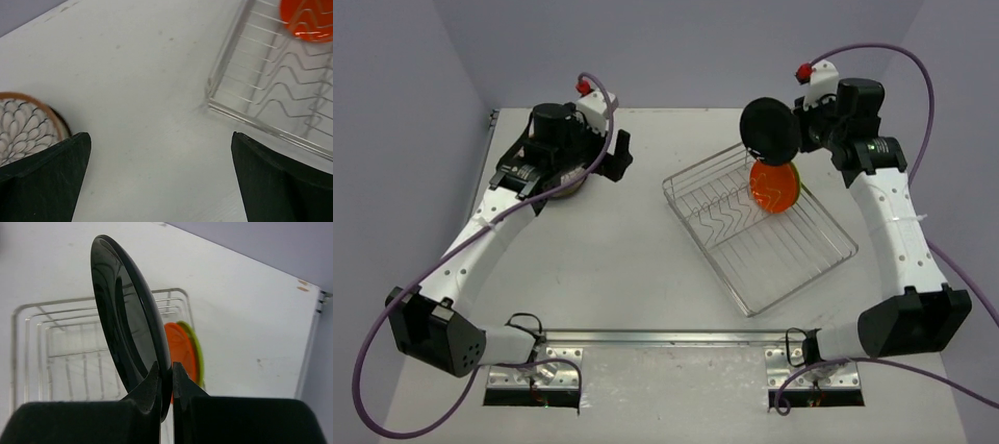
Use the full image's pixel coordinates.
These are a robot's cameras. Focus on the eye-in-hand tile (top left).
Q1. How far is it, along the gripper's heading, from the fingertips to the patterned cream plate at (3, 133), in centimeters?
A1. 13.7 centimeters

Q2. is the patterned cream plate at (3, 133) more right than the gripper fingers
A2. no

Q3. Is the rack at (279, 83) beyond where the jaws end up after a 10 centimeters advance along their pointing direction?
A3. yes

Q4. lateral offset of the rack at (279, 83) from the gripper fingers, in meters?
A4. right: 0.214 meters

